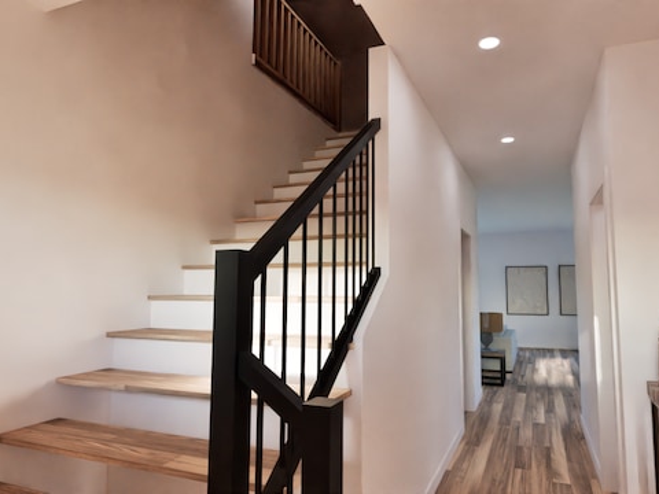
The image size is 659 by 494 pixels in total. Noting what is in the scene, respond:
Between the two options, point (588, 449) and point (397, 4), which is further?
point (588, 449)

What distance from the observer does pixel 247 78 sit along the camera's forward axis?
3337 mm

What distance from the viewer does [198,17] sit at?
2.86 m

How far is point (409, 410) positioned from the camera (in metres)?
2.42

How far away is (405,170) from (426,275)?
778mm

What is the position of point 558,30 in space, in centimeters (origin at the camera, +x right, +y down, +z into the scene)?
(114, -108, 209)

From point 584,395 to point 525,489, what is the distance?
1487 mm

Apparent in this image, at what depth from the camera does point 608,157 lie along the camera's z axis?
2.15 metres

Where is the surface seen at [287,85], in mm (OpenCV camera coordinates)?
(-309, -1232, 3407)

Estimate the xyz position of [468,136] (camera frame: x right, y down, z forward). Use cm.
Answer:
(118, -93, 360)

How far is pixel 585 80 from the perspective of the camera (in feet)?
8.37

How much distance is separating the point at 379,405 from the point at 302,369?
652mm

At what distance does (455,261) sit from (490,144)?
1.09 metres

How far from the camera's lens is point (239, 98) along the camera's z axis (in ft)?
10.6

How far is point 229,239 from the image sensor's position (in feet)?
9.63

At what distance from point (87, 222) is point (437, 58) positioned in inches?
77.5

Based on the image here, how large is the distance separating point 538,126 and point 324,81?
1.99 m

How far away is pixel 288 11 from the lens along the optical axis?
359 centimetres

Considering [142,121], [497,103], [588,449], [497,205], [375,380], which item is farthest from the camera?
[497,205]

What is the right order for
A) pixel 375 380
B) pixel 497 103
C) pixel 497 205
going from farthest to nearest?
1. pixel 497 205
2. pixel 497 103
3. pixel 375 380

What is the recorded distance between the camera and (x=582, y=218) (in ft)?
11.5

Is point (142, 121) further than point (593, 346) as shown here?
No

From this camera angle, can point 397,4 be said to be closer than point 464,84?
Yes
